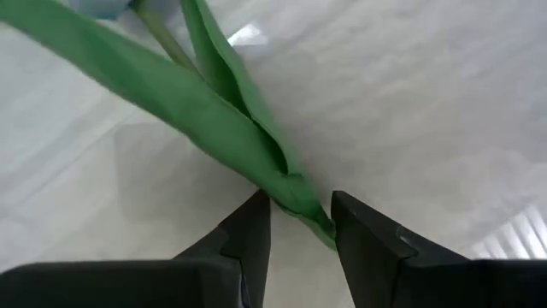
more distant: the surface at column 127, row 241 or the surface at column 394, row 287	surface at column 127, row 241
farther from lens, the surface at column 467, row 94 or the surface at column 208, row 251	surface at column 467, row 94
estimated depth of the surface at column 137, row 239 (inches)	4.4
the surface at column 29, row 179 depth from viewpoint (inches)	4.0
the surface at column 502, row 115 to the surface at column 29, row 179 straight line (inches)	7.5
the surface at column 502, row 115 observed depth (inches)	4.6
range the surface at column 127, row 241 to the surface at column 208, row 251 (inches)	2.7
